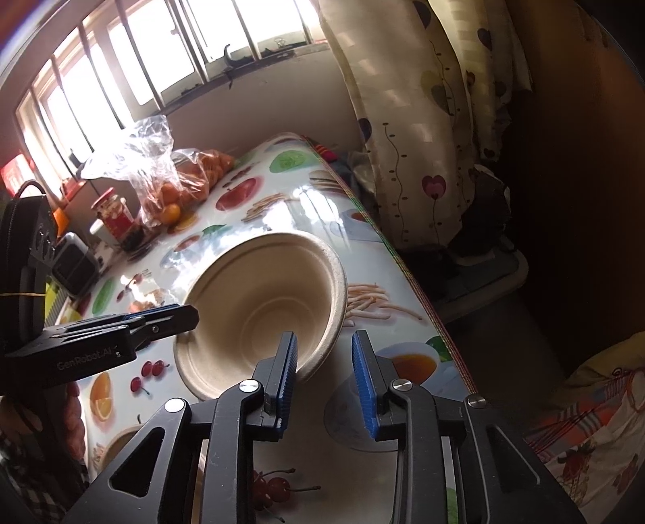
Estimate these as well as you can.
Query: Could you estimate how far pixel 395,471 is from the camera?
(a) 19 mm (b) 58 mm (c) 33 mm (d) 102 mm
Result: d
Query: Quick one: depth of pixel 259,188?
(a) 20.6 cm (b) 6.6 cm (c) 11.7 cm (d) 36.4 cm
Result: d
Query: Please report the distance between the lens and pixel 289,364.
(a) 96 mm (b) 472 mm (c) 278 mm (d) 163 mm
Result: a
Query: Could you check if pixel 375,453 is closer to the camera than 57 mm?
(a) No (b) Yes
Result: a
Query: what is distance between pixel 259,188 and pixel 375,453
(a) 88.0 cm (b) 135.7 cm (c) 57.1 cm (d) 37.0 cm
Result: d
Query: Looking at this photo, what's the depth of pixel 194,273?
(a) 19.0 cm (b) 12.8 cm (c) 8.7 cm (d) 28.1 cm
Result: d
